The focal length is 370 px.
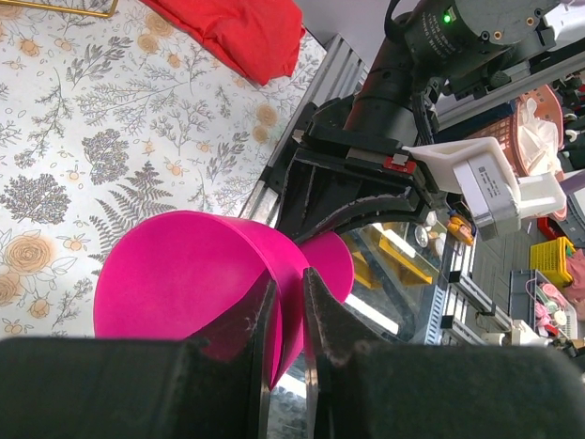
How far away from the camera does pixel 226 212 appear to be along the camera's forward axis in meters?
0.527

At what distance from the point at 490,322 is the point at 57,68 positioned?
100.9cm

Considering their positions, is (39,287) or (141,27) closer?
(39,287)

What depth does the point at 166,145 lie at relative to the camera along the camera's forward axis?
0.494 meters

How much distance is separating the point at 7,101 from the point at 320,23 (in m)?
0.598

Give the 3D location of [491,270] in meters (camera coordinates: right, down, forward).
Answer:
(1.487, 0.378, 2.693)

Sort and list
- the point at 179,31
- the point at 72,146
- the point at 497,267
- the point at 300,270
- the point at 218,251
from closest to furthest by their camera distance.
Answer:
the point at 300,270, the point at 218,251, the point at 72,146, the point at 179,31, the point at 497,267

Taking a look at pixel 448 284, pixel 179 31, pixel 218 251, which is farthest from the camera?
pixel 448 284

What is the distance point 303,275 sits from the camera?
126 millimetres

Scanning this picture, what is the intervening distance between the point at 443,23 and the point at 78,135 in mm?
407

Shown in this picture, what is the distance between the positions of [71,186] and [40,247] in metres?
0.076

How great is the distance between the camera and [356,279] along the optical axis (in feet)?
2.136

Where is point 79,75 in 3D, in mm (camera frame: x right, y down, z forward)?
(-262, -176, 447)

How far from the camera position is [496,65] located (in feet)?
0.881

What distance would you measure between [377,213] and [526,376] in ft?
0.786

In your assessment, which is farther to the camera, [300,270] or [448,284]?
[448,284]

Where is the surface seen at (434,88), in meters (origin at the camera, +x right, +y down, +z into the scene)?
(0.102, -0.094, 0.261)

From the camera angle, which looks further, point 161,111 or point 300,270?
point 161,111

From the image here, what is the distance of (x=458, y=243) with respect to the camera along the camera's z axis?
88.5 centimetres

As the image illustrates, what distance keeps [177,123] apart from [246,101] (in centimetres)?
13.1

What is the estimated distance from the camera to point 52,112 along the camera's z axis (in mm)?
419

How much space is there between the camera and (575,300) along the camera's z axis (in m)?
3.117

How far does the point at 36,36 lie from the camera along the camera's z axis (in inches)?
16.83
